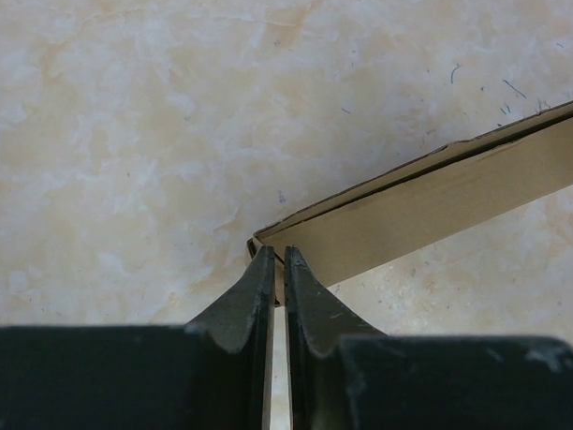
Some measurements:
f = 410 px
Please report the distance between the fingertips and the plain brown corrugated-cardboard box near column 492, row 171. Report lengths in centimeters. 11.0 cm
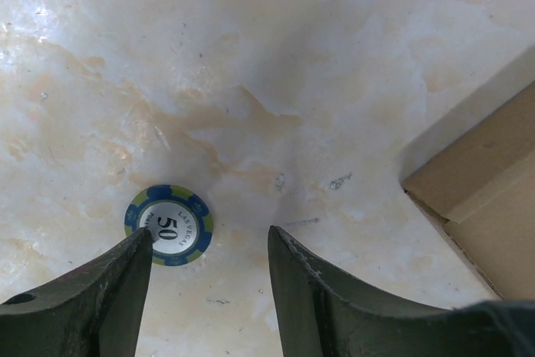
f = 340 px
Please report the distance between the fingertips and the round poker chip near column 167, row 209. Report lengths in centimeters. 2.2 cm
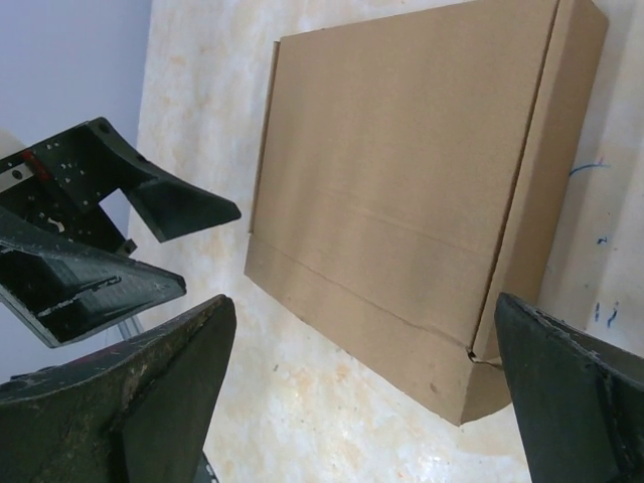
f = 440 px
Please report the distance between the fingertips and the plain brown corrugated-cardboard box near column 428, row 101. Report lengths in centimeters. 9.0 cm
